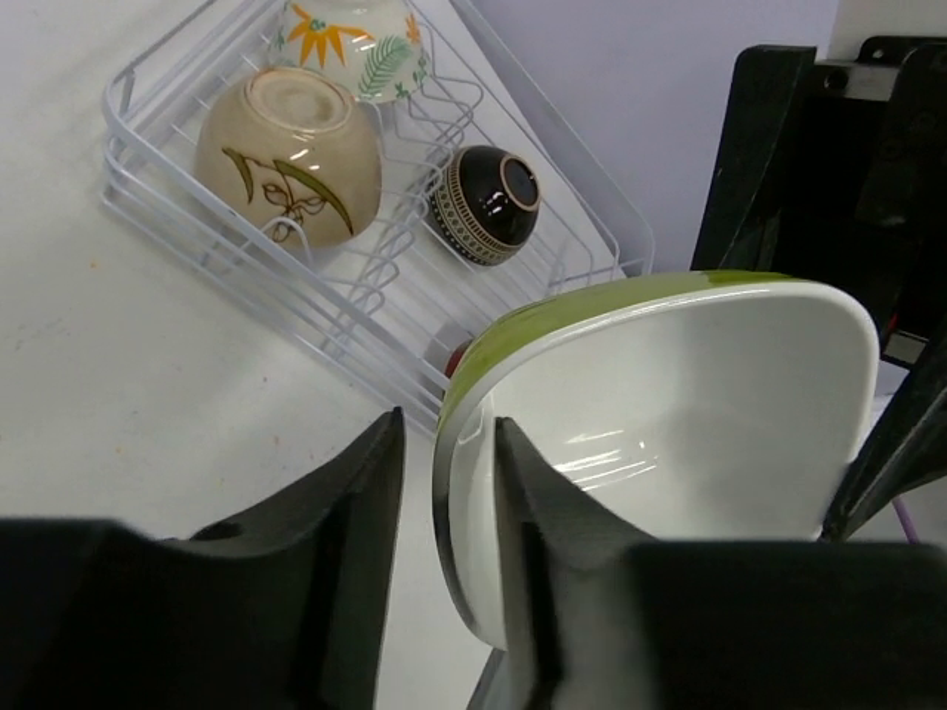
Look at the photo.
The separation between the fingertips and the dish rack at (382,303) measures 13.4 inches.
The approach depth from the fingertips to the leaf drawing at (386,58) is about 13.1 inches.
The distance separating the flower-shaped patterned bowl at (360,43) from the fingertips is 13.4 inches.
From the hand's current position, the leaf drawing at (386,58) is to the left.
